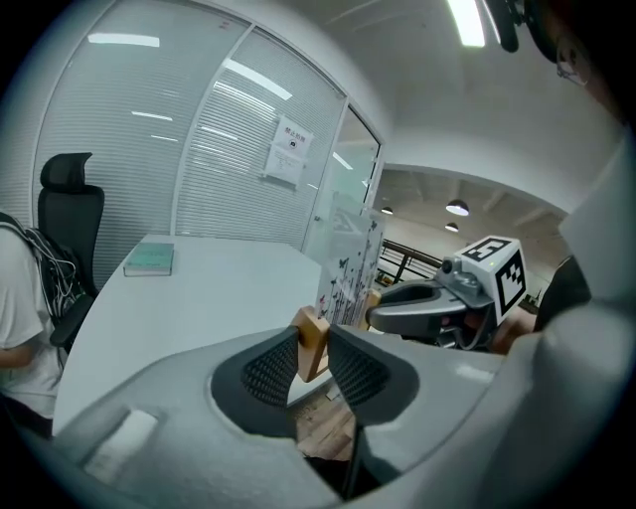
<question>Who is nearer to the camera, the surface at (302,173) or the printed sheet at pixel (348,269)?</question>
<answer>printed sheet at pixel (348,269)</answer>
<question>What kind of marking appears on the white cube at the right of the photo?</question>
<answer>Black-and-white square marker patterns</answer>
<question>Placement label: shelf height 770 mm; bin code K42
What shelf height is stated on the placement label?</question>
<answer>The stated shelf height is 770 mm.</answer>
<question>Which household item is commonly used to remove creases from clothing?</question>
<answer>A clothes iron</answer>
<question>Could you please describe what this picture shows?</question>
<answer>A wide-angle view shows a gripper in an office with a white table, a black chair, glass partitions with blinds, and a second gripper device bearing a marker cube on the right.</answer>
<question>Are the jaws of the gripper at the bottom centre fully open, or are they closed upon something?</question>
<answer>Closed upon an object</answer>
